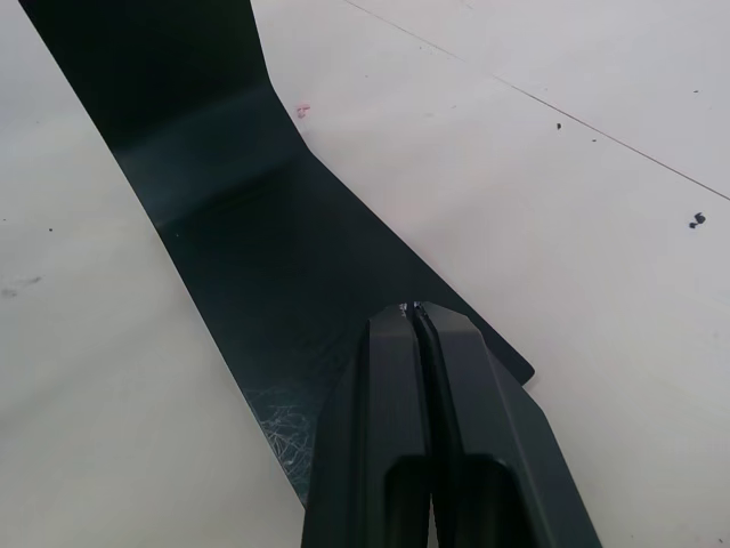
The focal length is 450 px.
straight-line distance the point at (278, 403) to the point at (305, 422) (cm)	0.7
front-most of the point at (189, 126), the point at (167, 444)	point at (167, 444)
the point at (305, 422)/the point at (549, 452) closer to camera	point at (549, 452)
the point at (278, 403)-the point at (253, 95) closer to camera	point at (278, 403)
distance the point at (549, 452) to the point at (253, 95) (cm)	12.3
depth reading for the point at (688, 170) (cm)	13.4
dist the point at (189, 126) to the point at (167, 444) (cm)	8.4
